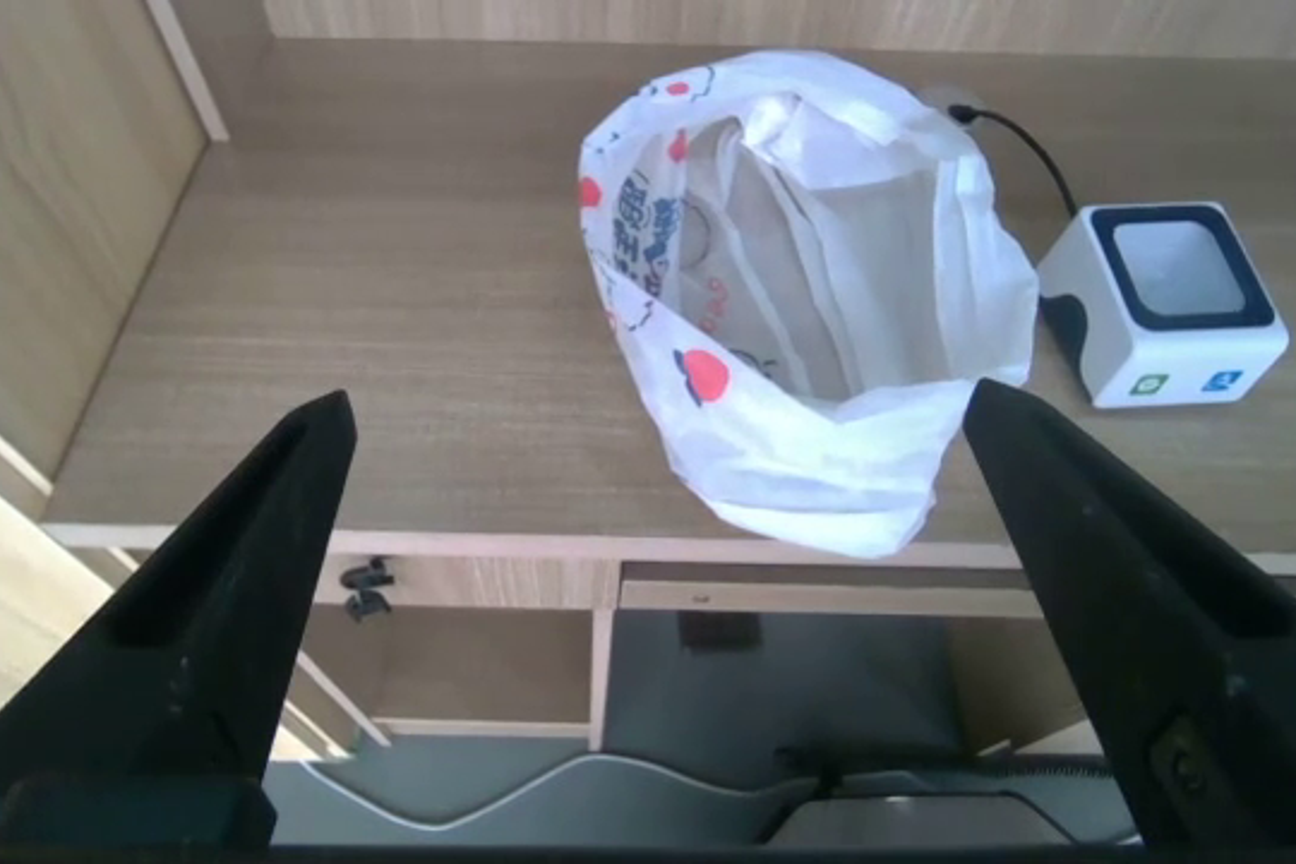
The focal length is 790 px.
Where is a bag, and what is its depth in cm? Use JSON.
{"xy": [814, 277], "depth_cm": 51.3}
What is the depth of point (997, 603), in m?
0.544
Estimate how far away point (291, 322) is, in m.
0.496
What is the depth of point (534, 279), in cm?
51.9
